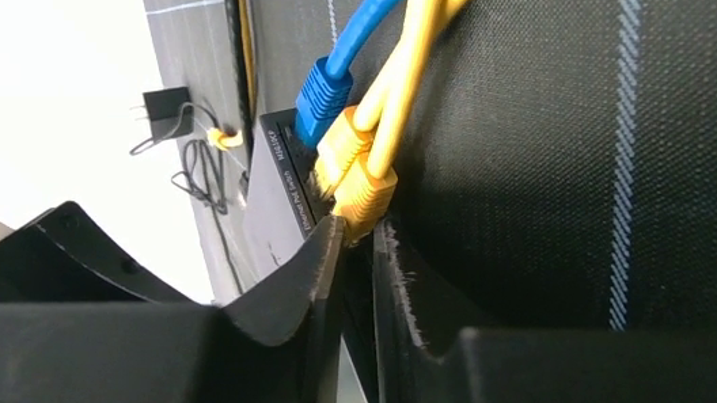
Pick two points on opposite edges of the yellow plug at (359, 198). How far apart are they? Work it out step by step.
Real size ~ 1.4 cm
Endpoints: (338, 185), (383, 214)
Apparent size = sqrt((383 - 338)**2 + (214 - 185)**2) = 54 px
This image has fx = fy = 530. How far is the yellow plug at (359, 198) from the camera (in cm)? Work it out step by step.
Distance = focal length * real size / apparent size = 530 * 1.4 / 54 = 13.7 cm
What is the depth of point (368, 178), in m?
0.132
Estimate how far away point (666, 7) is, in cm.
6.6
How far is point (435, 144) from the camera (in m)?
0.125
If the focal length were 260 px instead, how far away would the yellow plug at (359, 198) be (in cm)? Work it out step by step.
Distance = focal length * real size / apparent size = 260 * 1.4 / 54 = 6.7 cm
